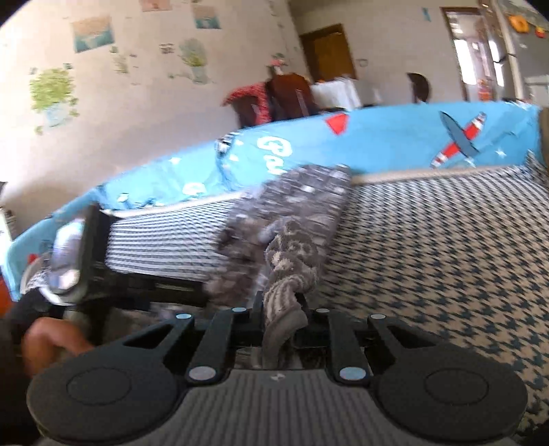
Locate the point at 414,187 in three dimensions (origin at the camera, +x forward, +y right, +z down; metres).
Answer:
(0.447, 0.273, -0.100)

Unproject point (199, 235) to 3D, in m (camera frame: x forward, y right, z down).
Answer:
(0.533, -0.166, -0.005)

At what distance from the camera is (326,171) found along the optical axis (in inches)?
18.98

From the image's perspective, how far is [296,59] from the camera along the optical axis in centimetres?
273.7

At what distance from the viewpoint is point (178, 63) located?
156.8 centimetres

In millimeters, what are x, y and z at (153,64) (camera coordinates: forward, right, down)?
(1405, -915, -1284)

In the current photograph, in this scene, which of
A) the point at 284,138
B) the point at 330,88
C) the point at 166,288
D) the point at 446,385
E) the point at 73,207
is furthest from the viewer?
the point at 330,88

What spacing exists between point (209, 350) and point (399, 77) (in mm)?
4288

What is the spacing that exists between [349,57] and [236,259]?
172.20 inches

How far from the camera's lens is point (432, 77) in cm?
269.6

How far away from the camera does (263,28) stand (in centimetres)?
219.3

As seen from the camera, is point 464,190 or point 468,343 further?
point 464,190

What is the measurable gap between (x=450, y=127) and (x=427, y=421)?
2.044 feet

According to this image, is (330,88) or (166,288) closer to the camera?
(166,288)

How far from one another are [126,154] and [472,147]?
1764mm

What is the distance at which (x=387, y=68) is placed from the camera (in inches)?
119.91

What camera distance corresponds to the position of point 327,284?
0.295 meters

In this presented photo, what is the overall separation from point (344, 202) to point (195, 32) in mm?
2233

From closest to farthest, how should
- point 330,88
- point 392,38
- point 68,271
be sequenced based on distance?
point 68,271 → point 330,88 → point 392,38

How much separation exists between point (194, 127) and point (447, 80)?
355.8 cm

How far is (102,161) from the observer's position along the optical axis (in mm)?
1279

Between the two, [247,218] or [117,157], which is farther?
[117,157]

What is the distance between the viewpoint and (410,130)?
19.24 inches
